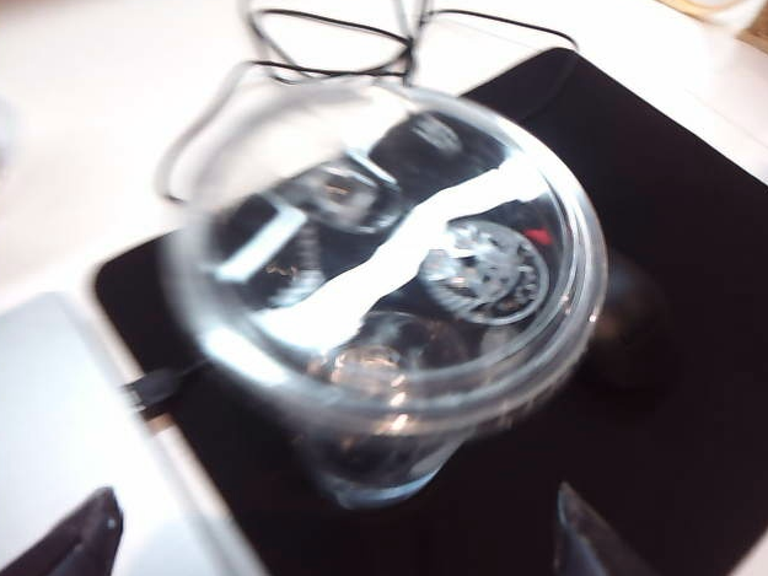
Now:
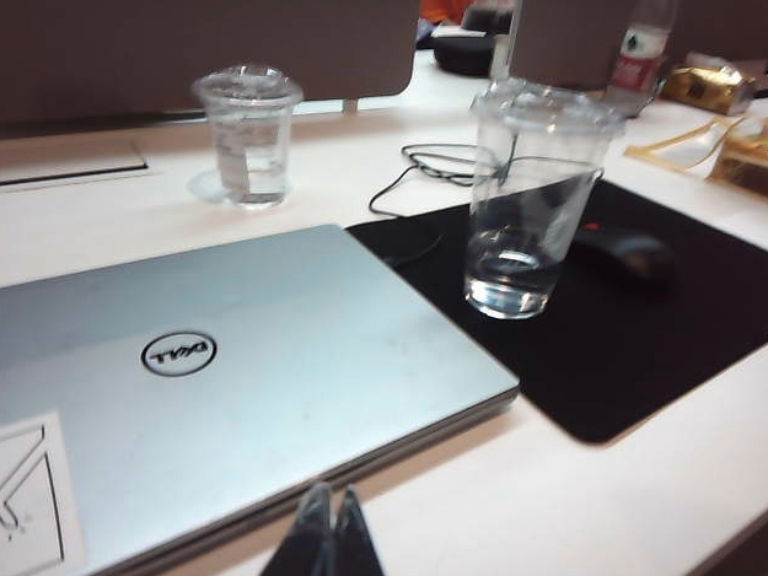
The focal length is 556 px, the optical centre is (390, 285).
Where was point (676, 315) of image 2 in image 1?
[662, 446]
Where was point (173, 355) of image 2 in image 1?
out of view
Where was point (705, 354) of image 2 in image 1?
[700, 560]
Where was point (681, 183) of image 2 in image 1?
[702, 50]
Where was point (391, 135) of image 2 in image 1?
out of view
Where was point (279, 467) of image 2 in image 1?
out of view
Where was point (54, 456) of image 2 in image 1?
out of view
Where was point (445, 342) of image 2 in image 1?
out of view
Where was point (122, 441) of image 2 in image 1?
out of view
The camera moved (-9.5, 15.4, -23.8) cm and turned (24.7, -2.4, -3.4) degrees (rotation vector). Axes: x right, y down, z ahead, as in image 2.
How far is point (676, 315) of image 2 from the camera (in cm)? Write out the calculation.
Match in image 1: (662, 446)
Lens distortion: small
Without the rotation = (662, 446) rotated by (-24.7, 2.4, 3.4) degrees = (753, 800)
Shift in y = 800 − 315 = 485 px
Pixels from centre = 800 − 285 = 515 px
Depth = (focal length × move down − pixels from centre × move ahead) / shift = (556 × 15.4 − 515 × (-23.8)) / 485 = (8562.4 − (-12257)) / 485 = 20819.4 / 485 = 42.9 cm
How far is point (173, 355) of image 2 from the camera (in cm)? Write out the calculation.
Match in image 1: out of view, so can't triangulate
Depth by eye ≈ 31.6 cm
